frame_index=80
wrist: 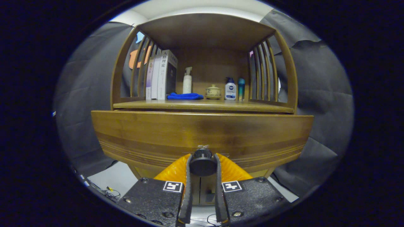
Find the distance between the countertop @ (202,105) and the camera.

About 8.3 inches.

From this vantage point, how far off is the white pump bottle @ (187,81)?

About 19.6 inches.

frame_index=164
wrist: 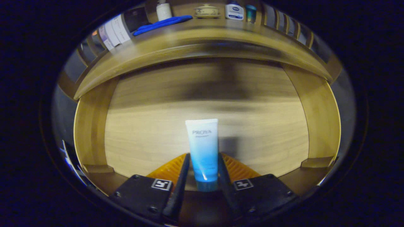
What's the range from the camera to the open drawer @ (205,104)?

About 6.6 inches.

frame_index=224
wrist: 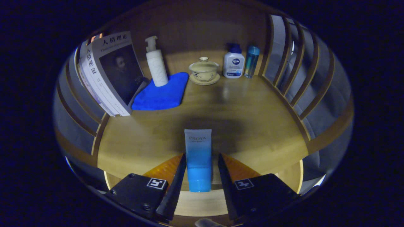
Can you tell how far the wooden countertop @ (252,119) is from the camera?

About 8.0 inches.

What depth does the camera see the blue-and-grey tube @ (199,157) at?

About 5.1 inches.

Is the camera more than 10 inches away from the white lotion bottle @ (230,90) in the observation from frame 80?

Yes.

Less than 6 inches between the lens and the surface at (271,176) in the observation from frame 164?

Yes.

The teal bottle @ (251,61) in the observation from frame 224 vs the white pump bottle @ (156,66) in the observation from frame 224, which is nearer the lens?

The white pump bottle.

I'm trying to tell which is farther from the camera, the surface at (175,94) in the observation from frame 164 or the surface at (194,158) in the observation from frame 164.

The surface at (175,94) in the observation from frame 164.

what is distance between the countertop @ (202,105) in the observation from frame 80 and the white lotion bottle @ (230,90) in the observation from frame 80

About 14.4 inches.

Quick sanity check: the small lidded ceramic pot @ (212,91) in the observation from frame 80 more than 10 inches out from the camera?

Yes.

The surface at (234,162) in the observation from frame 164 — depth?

About 4.3 inches.

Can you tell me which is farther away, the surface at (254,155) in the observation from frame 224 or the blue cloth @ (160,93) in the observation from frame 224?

The blue cloth @ (160,93) in the observation from frame 224.

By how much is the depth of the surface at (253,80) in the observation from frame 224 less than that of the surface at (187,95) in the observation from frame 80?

4.1 inches.

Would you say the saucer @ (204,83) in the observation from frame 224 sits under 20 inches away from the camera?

Yes.

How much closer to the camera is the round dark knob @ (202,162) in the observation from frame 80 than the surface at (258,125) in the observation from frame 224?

3.3 inches.

